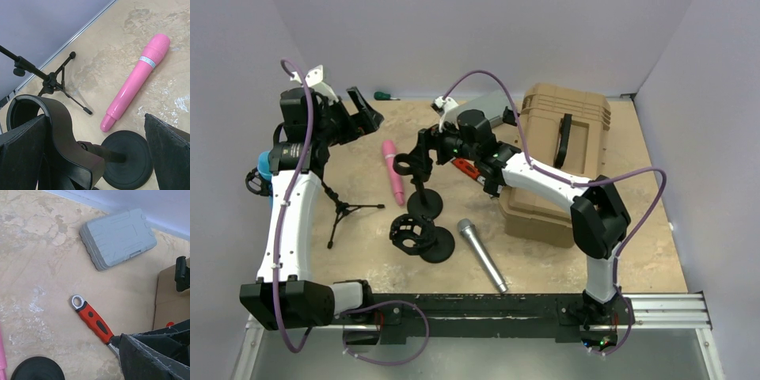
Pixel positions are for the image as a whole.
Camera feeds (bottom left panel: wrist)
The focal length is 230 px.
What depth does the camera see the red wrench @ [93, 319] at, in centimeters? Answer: 51.4 cm
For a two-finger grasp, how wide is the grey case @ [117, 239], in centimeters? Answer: 11.7 cm
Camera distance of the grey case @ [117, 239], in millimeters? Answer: 551 mm
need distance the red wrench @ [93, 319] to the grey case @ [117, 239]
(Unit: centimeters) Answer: 20.1 cm
